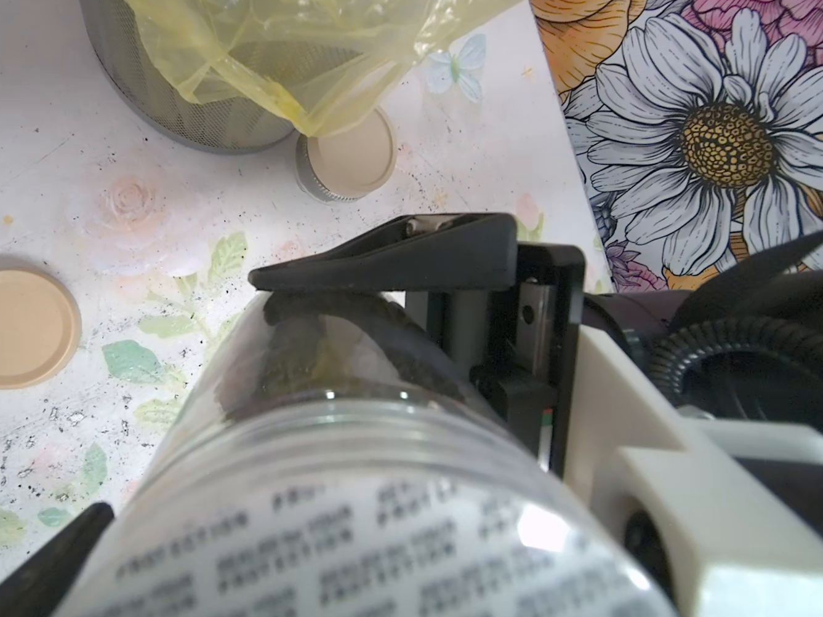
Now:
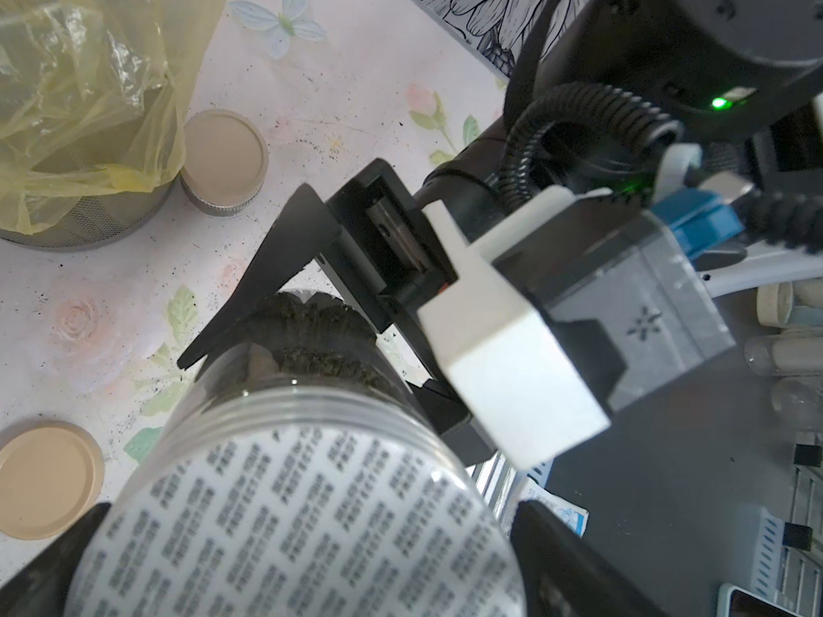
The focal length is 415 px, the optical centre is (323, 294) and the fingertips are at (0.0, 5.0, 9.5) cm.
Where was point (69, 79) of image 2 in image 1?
out of view
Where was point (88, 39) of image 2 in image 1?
out of view
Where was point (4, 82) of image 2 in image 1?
out of view
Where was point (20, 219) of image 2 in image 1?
[190, 79]
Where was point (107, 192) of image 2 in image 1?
[271, 108]
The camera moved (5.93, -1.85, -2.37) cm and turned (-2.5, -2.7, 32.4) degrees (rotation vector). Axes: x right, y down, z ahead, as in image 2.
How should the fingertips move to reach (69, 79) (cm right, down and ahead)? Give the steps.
Same point in image 1: out of view, so can't triangulate
Depth ≈ 14.4 cm
Right of the camera ≈ -8.8 cm
Down from the camera ≈ -7.0 cm
Offset = (right, down, depth) - fingertips = (-8.8, -7.0, 14.4) - (0.0, 5.0, 9.5) = (-8.8, -12.0, 4.9) cm
Would the fingertips close on that exact spot? no
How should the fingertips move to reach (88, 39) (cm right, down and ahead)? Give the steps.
Same point in image 1: out of view, so can't triangulate
Depth ≈ 14.0 cm
Right of the camera ≈ -7.9 cm
Down from the camera ≈ -8.1 cm
Offset = (right, down, depth) - fingertips = (-7.9, -8.1, 14.0) - (0.0, 5.0, 9.5) = (-7.9, -13.1, 4.5) cm
Would the fingertips close on that exact spot? no
